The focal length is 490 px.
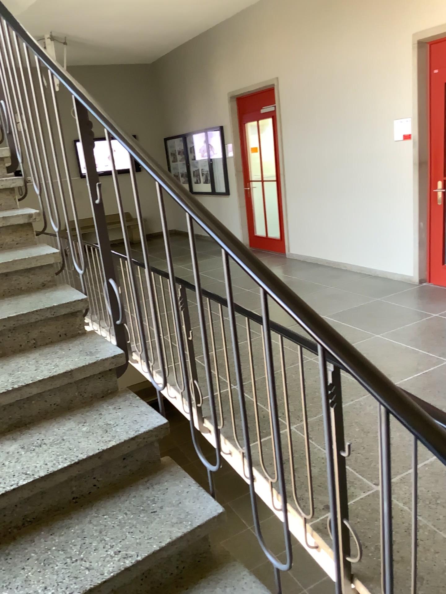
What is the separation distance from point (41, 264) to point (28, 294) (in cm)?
15

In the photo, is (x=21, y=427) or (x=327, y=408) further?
(x=21, y=427)

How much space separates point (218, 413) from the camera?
2.76 m

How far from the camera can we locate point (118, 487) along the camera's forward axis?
1.55 metres

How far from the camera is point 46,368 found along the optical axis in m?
1.73

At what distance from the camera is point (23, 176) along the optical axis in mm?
2637

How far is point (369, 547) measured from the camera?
1.74 m

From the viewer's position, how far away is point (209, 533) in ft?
4.82

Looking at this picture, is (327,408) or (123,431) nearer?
(327,408)

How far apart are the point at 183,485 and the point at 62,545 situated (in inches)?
15.0

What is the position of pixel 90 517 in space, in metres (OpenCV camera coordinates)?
(-0.38, 0.66, 1.42)

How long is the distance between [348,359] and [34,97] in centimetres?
179

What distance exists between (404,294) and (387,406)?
4.26 meters

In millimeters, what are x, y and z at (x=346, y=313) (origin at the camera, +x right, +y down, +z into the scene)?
(1146, 210, 4547)

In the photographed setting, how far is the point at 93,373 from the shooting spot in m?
1.79

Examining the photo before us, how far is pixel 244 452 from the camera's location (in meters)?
2.61

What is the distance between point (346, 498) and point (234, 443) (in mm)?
1011

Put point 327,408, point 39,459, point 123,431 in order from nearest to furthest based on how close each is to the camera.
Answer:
point 327,408 < point 39,459 < point 123,431

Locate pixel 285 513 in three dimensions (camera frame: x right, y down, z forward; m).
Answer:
(0.28, 0.99, 2.20)

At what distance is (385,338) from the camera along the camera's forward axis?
3.97 m

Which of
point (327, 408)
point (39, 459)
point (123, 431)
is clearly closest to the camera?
point (327, 408)

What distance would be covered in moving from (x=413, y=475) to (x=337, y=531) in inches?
18.8
